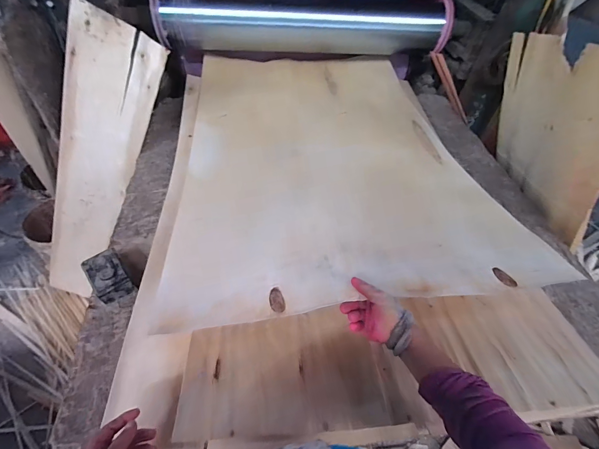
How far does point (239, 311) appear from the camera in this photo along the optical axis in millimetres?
537

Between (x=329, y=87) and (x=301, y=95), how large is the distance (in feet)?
0.418

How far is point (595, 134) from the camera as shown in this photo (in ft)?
2.296

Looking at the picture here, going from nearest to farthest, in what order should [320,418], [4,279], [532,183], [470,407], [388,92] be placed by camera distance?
[470,407] < [320,418] < [532,183] < [388,92] < [4,279]

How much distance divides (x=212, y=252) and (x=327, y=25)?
111.0 cm

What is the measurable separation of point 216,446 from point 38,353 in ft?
4.394

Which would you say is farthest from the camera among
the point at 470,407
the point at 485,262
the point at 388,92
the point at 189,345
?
the point at 388,92

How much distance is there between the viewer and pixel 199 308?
0.548 meters

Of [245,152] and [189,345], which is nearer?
[189,345]

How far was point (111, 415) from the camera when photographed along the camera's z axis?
47.0 cm

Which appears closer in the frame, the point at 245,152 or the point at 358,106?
the point at 245,152

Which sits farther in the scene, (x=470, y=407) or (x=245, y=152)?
(x=245, y=152)

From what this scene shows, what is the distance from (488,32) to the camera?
1126 mm

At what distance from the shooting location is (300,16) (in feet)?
3.967

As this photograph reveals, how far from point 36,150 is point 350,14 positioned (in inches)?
52.05

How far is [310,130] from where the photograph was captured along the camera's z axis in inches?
43.60

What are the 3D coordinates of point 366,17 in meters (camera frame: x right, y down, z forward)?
(0.273, -0.839, 1.195)

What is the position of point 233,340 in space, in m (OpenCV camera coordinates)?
(-0.127, 0.221, 0.563)

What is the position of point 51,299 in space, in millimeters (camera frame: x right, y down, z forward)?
(-1236, 374, 1472)

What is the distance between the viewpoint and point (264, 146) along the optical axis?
1055mm

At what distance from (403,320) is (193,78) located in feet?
3.831

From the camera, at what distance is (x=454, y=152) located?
1.133 metres

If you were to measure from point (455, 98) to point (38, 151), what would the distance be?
1.630 metres
